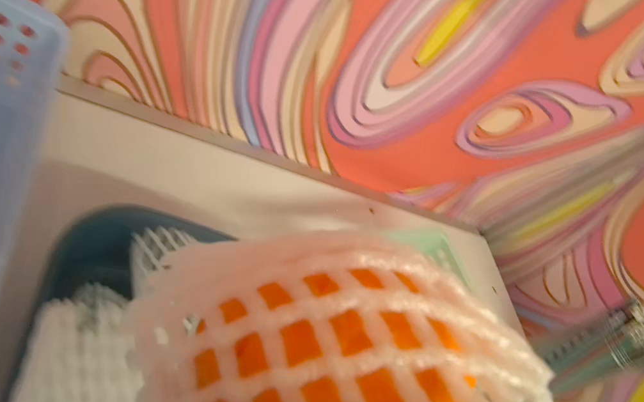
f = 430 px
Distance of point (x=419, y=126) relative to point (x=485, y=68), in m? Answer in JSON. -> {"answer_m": 0.104}
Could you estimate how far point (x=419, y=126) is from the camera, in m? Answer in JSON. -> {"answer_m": 0.573}
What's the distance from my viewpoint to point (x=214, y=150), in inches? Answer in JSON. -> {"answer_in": 17.7}
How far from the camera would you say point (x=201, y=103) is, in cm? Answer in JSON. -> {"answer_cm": 46.0}
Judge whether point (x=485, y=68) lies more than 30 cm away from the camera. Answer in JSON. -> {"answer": true}
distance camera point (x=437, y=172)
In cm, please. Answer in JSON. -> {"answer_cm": 67.0}
